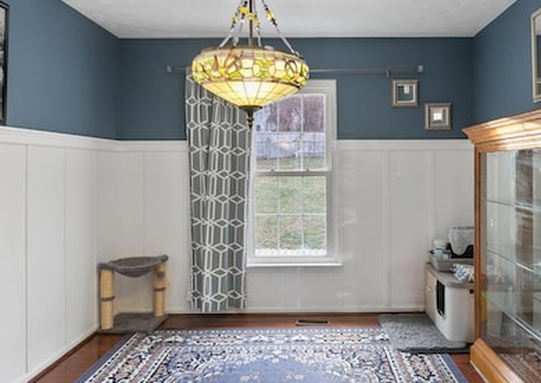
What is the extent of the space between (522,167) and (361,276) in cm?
206

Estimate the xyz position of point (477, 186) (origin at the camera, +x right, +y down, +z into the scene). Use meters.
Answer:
(1.39, -0.03, 2.96)

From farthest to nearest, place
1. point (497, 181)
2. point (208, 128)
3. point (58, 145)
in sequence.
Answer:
1. point (208, 128)
2. point (58, 145)
3. point (497, 181)

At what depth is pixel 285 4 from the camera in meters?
3.40

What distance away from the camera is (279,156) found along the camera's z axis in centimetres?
429

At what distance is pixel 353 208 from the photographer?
422 centimetres

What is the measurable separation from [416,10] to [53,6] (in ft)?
8.91

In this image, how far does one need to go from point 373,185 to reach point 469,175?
2.98ft

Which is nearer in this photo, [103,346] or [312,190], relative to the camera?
[103,346]

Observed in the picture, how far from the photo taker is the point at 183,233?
428 cm

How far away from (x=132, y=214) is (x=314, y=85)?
2090 millimetres

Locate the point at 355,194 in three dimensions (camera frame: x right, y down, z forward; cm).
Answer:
(81, 3, 422)

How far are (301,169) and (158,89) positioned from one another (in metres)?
1.56

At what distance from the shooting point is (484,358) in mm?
2895

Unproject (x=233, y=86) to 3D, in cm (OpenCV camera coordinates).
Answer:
(-17, -49, 209)

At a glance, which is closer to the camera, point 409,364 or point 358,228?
point 409,364

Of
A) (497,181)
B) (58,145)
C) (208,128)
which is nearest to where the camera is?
(497,181)

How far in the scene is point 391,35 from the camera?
13.6 ft

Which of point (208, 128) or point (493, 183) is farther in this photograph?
point (208, 128)

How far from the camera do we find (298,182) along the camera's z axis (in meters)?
4.28

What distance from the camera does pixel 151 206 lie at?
4281 mm

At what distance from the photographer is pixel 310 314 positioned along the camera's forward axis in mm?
4220

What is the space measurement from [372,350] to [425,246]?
1.27 m
